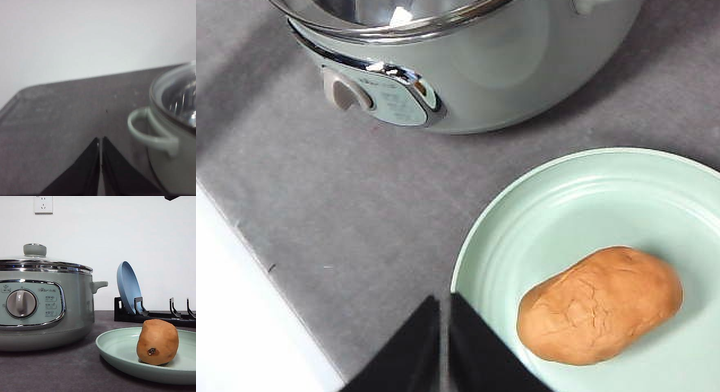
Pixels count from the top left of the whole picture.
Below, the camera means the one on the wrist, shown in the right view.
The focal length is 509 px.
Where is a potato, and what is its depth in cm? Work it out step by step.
Position in the image: (601, 305)
Edge pixels: (527, 348), (670, 266)
Apparent size = √((670 - 527)² + (348 - 266)²) = 165 px
Physical size ≈ 8.9 cm
Distance from the camera = focal length × physical size / apparent size = 509 × 8.9 / 165 = 27.5 cm
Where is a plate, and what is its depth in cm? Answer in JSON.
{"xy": [704, 214], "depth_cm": 31.0}
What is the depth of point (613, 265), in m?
0.273
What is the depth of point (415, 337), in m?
0.098
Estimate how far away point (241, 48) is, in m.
0.505
